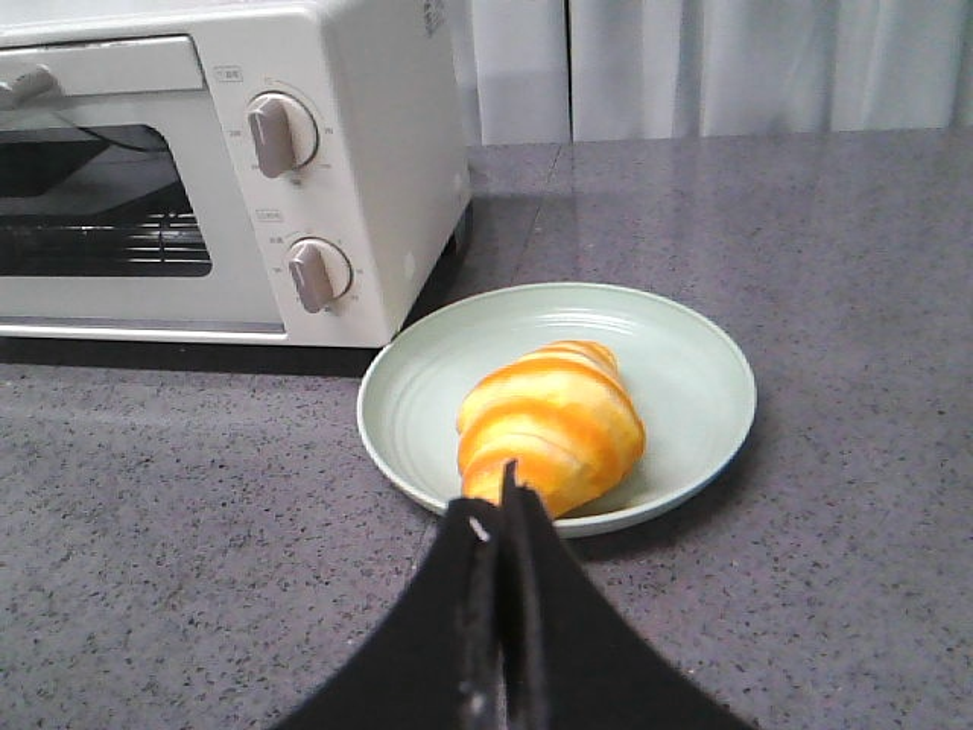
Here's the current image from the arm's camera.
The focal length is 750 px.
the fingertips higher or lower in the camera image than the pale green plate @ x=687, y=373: lower
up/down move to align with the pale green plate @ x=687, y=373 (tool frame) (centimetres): down: 8
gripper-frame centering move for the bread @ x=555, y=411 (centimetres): right: 3 and down: 6
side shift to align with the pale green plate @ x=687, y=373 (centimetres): right: 10
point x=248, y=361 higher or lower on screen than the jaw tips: higher
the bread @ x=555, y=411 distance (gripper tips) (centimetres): 19
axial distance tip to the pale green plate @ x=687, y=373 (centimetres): 27
